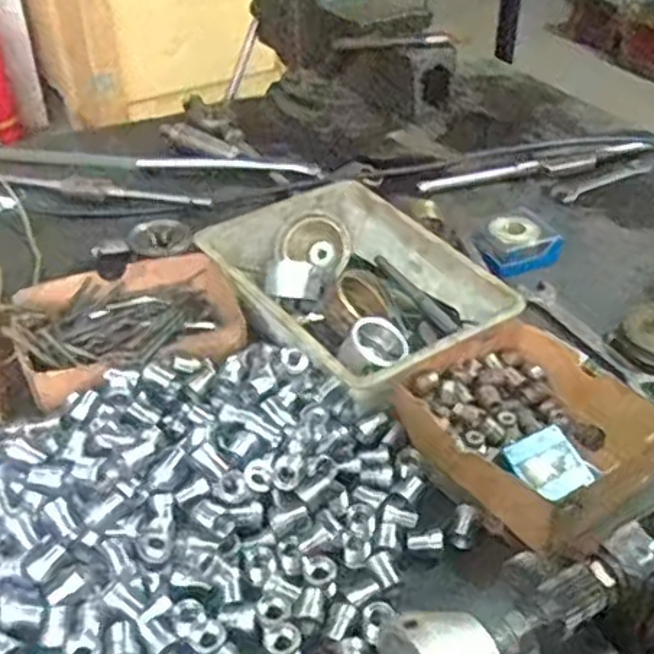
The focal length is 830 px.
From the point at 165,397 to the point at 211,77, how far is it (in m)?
1.69

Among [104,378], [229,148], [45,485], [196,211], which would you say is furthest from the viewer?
[229,148]

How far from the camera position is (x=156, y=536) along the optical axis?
0.52 metres

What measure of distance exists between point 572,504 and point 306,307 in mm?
297

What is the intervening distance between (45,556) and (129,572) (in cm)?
5.0

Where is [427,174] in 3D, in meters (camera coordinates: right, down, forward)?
(0.115, -0.175, 0.945)

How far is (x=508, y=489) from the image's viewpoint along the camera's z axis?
54.0 cm

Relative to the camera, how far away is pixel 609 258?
0.84 metres

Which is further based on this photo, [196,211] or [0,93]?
[0,93]

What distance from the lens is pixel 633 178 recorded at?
962 mm

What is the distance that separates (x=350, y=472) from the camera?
58.4cm

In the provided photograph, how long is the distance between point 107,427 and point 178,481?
6.3cm

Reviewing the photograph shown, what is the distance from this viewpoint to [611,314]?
76.7cm

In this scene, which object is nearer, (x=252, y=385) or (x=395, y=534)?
(x=395, y=534)

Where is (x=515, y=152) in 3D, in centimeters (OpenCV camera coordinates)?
(22.4, -20.7, 97.4)

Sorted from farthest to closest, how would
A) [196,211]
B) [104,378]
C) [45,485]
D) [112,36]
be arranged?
[112,36] > [196,211] > [104,378] > [45,485]

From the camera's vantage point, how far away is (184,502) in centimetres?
53.4

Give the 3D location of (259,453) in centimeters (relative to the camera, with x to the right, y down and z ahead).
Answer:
(-4.5, 8.6, 56.0)

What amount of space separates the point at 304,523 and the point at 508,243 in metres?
0.39

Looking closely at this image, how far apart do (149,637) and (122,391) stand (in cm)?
18.4

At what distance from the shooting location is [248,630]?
0.49 metres

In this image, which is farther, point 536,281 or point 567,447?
point 536,281

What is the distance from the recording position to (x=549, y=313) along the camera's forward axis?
746mm
